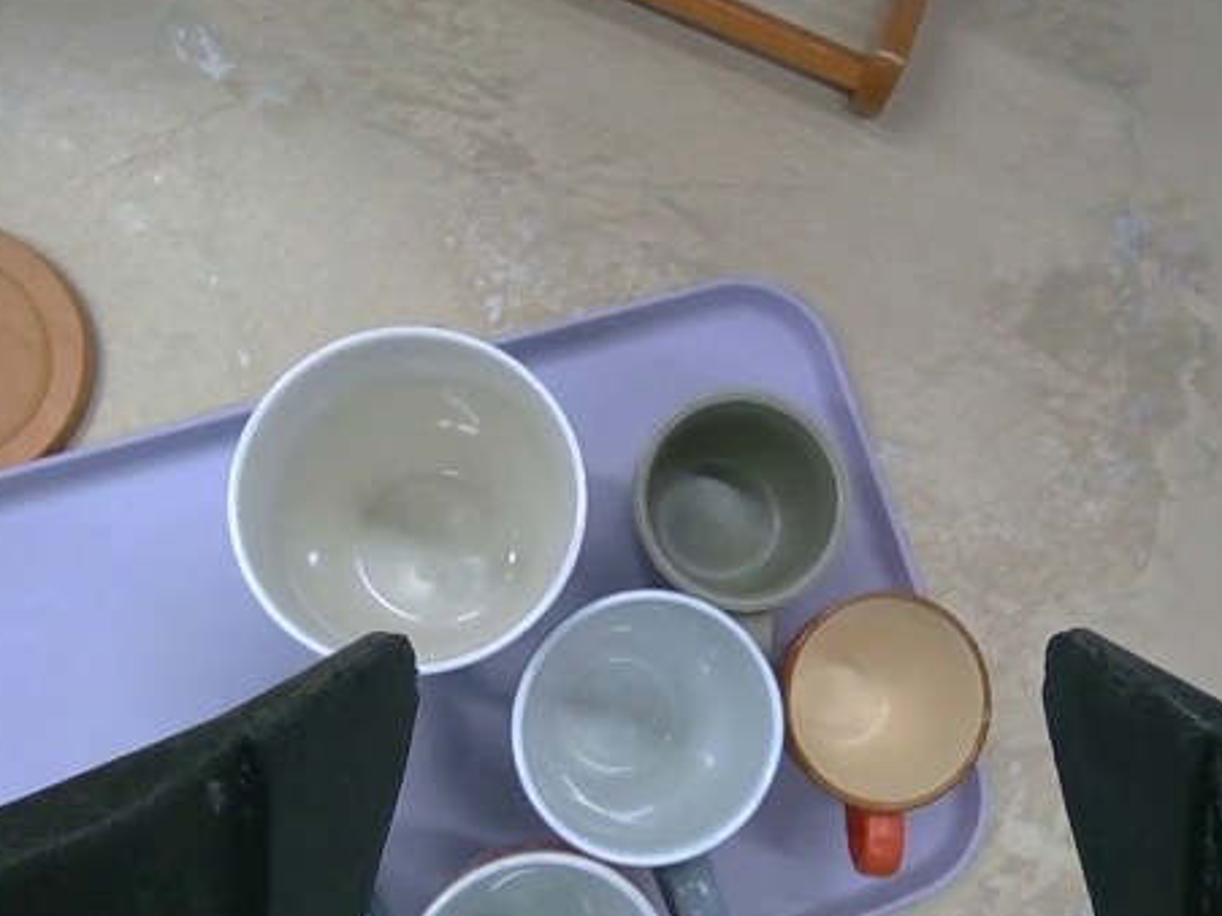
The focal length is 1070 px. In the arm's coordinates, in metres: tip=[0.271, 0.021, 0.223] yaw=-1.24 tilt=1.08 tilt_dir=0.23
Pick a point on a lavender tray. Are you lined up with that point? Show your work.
Lavender tray: at (71, 608)
Where the gripper would land if lowered straight down: (616, 691)
Offset right in the image ≈ -0.167 m
Offset up in the image ≈ 0.024 m
Image right, in the arm's axes = (cos(yaw), sin(yaw)) = (cos(-1.24), sin(-1.24)) = (0.325, -0.946)
Image up, in the arm's axes = (-sin(yaw), cos(yaw)) = (0.946, 0.325)
Move = offset right × image right + offset up × image up = -0.167 × (0.325, -0.946) + 0.024 × (0.946, 0.325) = (-0.032, 0.166) m
Goal = tip + move = (0.271, 0.021) + (-0.032, 0.166) = (0.239, 0.187) m
Distance to move = √((-0.032)² + 0.166²) = 0.169 m
Lined up (within 0.02 m)? 0.169 ≥ 0.02, so no
